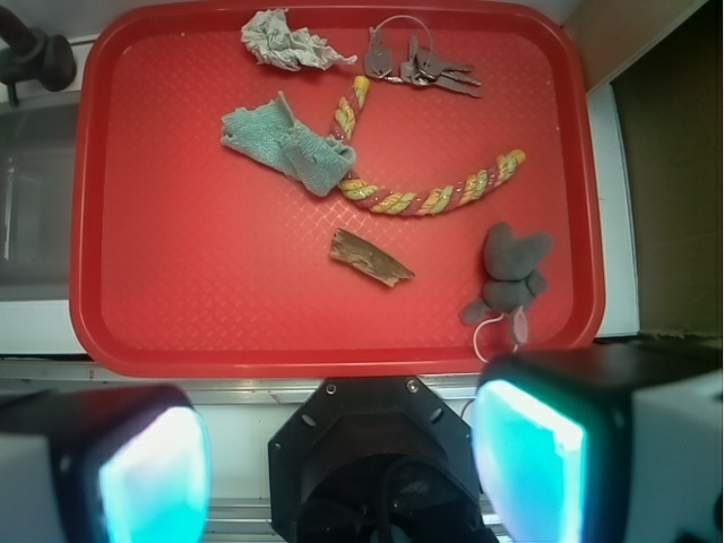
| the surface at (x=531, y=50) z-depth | 0.30 metres. |
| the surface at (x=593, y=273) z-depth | 0.28 metres. |
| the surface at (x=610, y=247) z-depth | 0.30 metres. |
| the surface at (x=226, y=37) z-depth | 0.30 metres. |
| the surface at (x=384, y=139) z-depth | 0.29 metres. |
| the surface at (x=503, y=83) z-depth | 0.30 metres. |
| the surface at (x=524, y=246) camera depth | 0.26 metres. |
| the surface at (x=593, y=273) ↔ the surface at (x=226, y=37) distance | 0.35 metres. |
